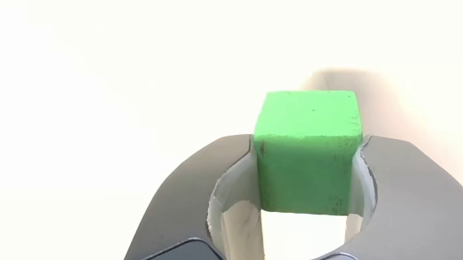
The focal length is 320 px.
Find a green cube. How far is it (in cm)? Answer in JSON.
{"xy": [307, 131], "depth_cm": 10.6}
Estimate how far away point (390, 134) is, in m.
0.226
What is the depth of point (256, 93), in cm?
22.8
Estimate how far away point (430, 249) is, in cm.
6.2
